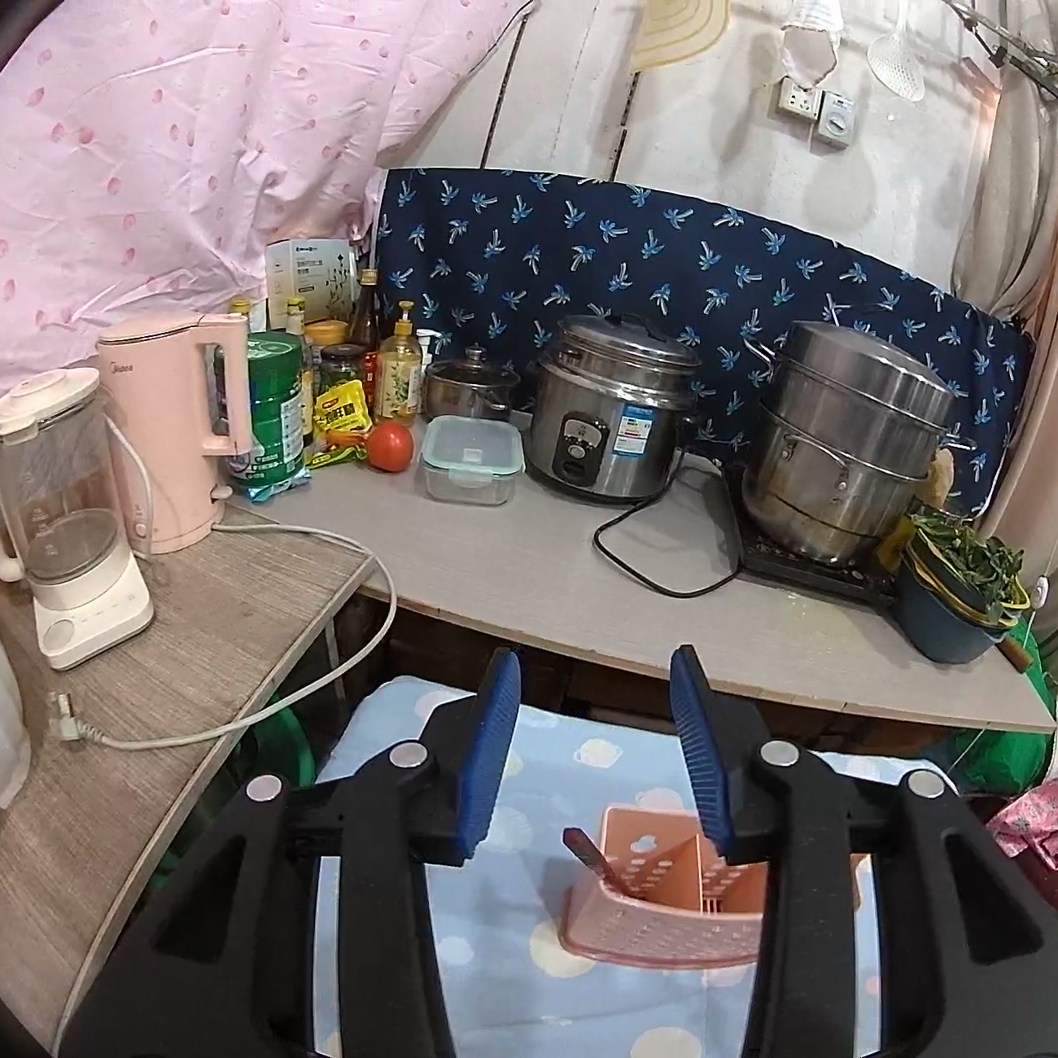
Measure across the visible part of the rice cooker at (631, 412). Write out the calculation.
Real size ≈ 23.1 cm
Endpoints: (539, 380), (683, 431)
Size in pixels = √((683 − 539)² + (431 − 380)²) = 153 px
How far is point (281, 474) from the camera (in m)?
0.58
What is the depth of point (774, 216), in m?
0.84
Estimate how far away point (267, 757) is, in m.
0.48
